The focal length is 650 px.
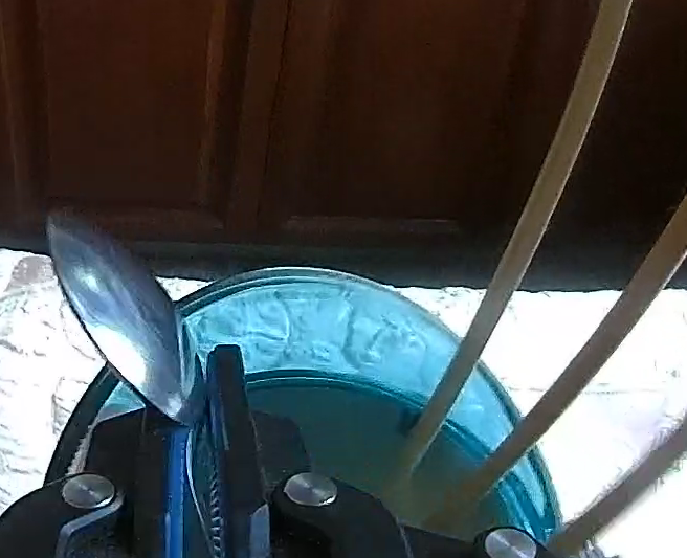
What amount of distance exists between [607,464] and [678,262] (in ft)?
0.656

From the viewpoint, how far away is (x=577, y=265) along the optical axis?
1193mm

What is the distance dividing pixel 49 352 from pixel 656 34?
950 millimetres

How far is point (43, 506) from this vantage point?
0.070 meters

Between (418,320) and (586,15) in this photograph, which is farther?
(586,15)

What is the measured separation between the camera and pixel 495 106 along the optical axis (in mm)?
891

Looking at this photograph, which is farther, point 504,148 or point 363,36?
point 504,148

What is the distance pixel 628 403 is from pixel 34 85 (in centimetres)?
73.5

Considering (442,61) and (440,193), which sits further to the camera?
(440,193)

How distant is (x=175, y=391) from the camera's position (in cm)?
9.7

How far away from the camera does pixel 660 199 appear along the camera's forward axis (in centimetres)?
111.2

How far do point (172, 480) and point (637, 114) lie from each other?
105.1 cm

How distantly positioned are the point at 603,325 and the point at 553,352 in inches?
6.27

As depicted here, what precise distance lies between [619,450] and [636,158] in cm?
86.7

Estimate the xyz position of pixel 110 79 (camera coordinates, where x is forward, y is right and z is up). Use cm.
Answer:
(73.5, -28.4, 24.9)

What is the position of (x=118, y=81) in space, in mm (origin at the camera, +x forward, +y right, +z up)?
(740, -274, 247)

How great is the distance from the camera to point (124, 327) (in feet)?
0.308

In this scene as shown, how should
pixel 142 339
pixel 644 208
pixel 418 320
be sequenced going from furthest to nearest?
pixel 644 208 > pixel 418 320 > pixel 142 339

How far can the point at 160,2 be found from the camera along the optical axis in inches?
26.68

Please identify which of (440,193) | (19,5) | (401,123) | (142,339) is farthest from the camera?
(440,193)

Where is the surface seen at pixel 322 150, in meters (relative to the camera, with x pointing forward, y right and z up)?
(0.885, -0.028, 0.178)

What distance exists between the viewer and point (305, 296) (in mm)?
146

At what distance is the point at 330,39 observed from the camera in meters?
0.764
